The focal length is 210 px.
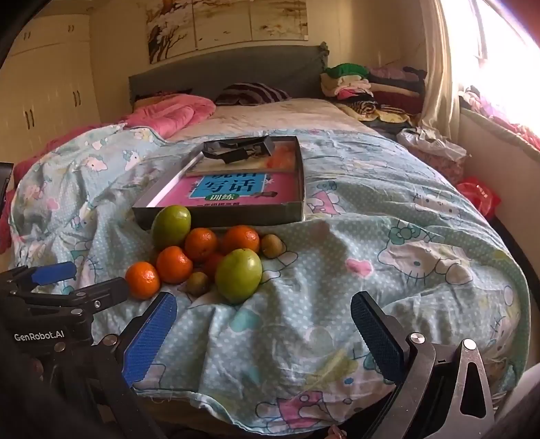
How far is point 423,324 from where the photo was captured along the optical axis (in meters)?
0.119

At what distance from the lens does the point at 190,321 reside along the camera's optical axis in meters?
0.157

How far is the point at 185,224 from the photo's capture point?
0.213 metres

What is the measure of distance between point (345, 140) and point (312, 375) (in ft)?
1.847

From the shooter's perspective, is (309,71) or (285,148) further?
(309,71)

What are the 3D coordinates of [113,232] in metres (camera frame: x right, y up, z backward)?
(-0.215, -0.014, -0.234)

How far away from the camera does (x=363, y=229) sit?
0.694 ft

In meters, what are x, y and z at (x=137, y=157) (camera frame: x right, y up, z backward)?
(-0.402, 0.198, -0.538)

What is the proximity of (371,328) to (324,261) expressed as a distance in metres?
0.118

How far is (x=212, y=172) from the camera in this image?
1.228ft

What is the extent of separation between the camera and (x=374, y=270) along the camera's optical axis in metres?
0.184

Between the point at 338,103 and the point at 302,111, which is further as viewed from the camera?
the point at 338,103

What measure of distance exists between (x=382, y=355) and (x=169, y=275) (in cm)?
19.4

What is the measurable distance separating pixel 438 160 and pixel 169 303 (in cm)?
152.7

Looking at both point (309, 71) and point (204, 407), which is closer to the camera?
point (204, 407)

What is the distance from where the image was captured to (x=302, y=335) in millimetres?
141

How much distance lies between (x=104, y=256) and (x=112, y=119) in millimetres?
2976

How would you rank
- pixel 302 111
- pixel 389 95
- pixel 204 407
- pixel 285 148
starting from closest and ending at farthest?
pixel 204 407
pixel 285 148
pixel 302 111
pixel 389 95

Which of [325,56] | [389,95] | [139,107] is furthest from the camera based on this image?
[139,107]

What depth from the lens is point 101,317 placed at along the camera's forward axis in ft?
0.534

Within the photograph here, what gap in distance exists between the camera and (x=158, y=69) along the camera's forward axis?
1.678 m

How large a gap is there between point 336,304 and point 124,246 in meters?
0.246

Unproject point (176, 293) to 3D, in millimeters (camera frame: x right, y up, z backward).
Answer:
(-92, -72, -185)
